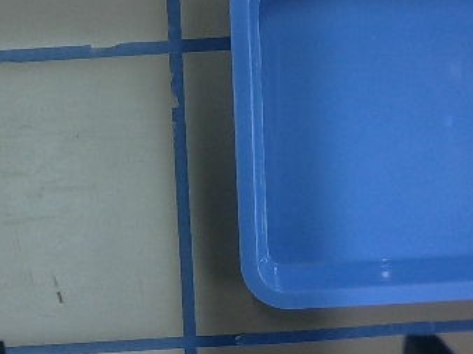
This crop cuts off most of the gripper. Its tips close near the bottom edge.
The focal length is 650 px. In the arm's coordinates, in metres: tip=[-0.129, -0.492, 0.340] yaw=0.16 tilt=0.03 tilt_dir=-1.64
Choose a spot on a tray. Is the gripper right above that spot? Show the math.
Tray: pixel (427, 132)
Where the gripper would land: (168, 133)
Error right in the image ≈ 0.200 m
Error up in the image ≈ 0.000 m
Image right, in the arm's axes = (cos(yaw), sin(yaw)) = (cos(0.16), sin(0.16)) = (0.987, 0.159)
Image up, in the arm's axes = (-sin(yaw), cos(yaw)) = (-0.159, 0.987)
Move = error right · image right + error up · image up = 0.200 · (0.987, 0.159) + 0.000 · (-0.159, 0.987) = (0.197, 0.032) m
New position = tip + move = (-0.129, -0.492) + (0.197, 0.032) = (0.068, -0.460) m
Distance to move = √(0.197² + 0.032²) = 0.200 m
Lined up (within 0.02 m)? 0.200 ≥ 0.02, so no
